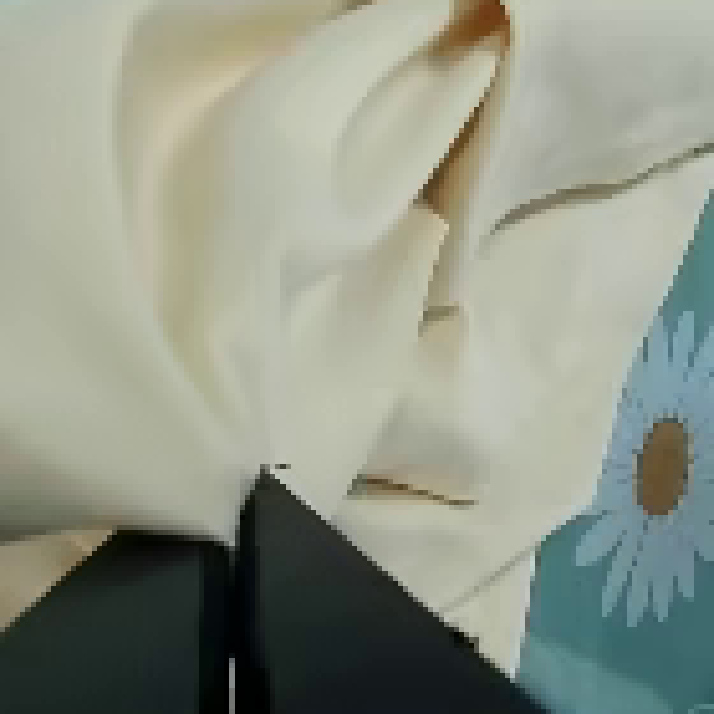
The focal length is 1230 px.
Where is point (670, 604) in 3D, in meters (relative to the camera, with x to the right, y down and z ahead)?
(0.124, 0.098, 0.502)

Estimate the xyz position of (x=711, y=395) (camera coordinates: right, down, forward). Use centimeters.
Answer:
(14.1, 1.5, 50.6)

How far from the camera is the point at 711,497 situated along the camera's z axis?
0.516m

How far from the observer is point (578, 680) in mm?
461

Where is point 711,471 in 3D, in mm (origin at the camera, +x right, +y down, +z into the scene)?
(143, 46, 514)

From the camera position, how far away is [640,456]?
0.474m

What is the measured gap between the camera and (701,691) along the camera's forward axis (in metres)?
0.528

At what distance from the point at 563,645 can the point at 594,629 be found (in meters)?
0.019

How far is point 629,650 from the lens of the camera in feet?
1.589

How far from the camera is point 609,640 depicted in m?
0.473

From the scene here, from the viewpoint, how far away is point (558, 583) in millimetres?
444

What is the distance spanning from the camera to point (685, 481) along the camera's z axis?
0.500 metres

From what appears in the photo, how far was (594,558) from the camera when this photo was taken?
1.507 feet
